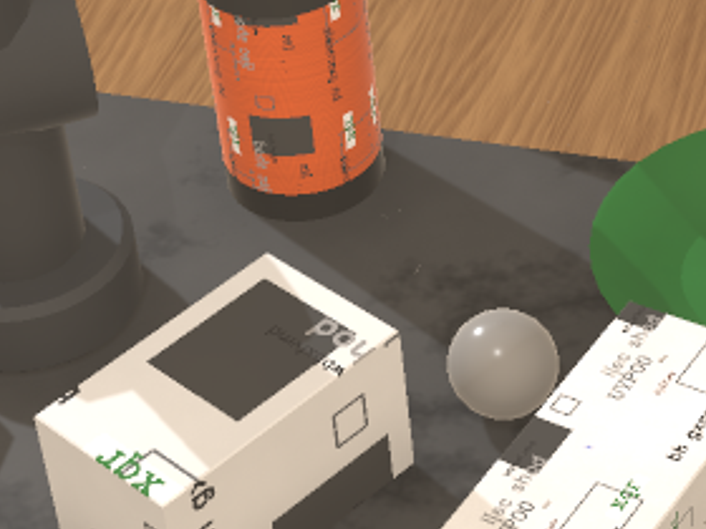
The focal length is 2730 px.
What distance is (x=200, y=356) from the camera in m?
1.011

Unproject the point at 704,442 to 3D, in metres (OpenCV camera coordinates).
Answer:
(0.120, 0.061, 0.946)

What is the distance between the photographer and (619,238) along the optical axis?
1120mm

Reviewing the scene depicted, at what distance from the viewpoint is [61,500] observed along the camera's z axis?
1018mm

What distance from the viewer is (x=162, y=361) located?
1011 millimetres

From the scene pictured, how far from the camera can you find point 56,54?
3.404ft

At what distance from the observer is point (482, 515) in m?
0.929

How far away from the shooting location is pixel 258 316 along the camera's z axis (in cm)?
102.5

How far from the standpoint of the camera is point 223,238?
117.2cm

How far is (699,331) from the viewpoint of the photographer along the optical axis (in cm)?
98.9
